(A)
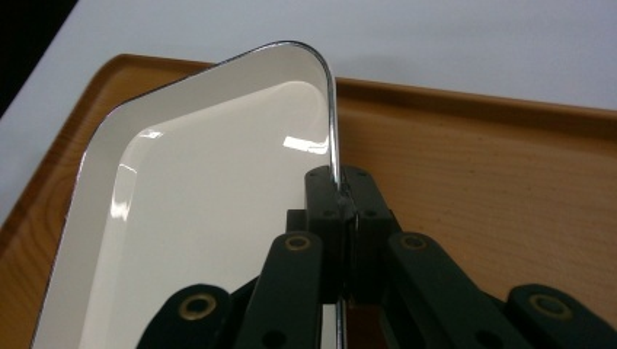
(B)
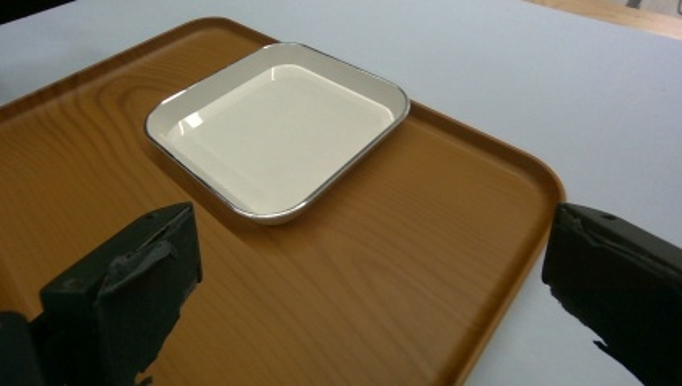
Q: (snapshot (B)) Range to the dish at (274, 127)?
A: 263 millimetres
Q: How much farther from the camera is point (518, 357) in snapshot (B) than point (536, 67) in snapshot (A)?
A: 39 millimetres
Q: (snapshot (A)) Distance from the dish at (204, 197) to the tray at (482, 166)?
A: 128 millimetres
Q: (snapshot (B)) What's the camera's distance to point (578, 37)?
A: 323 millimetres
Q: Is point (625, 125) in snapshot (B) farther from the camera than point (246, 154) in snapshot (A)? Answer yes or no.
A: yes
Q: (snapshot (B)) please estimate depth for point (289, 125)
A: 264 millimetres
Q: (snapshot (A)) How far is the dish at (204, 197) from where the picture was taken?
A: 164 millimetres
